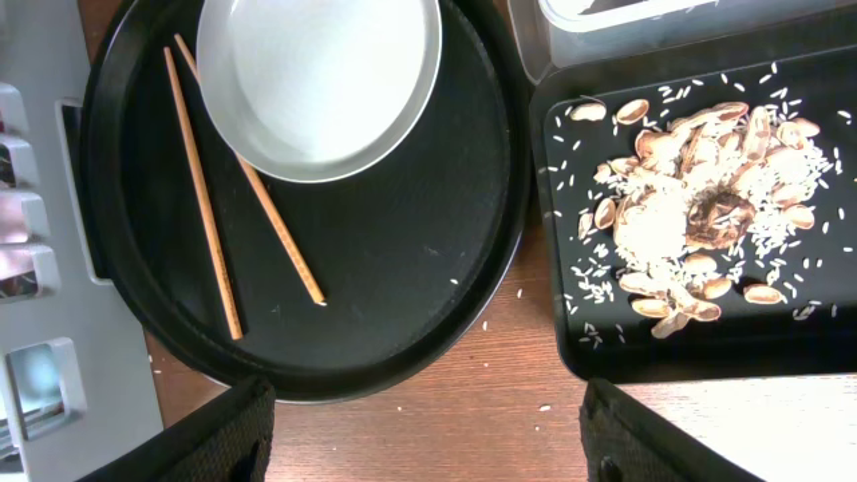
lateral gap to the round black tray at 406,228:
left 15 millimeters
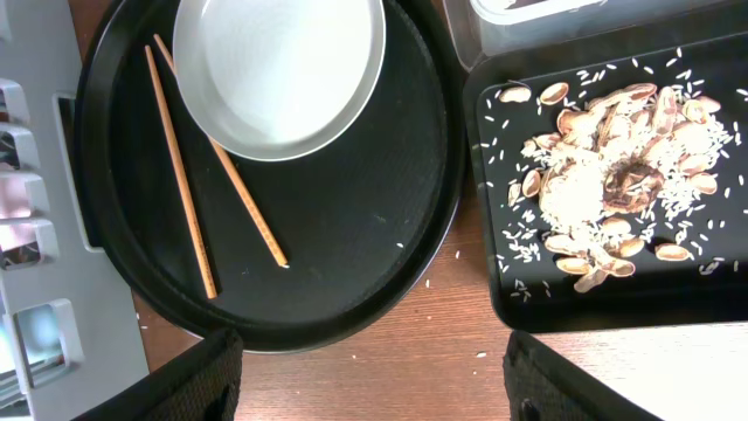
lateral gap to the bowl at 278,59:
left 81 millimeters
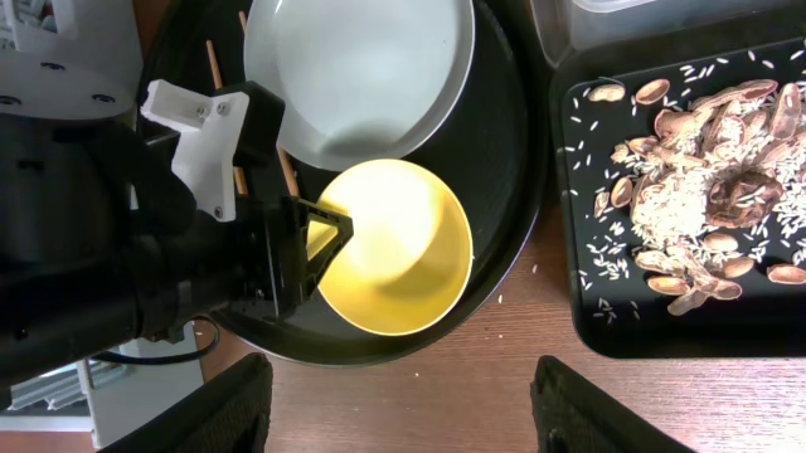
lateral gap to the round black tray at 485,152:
right 61 millimeters
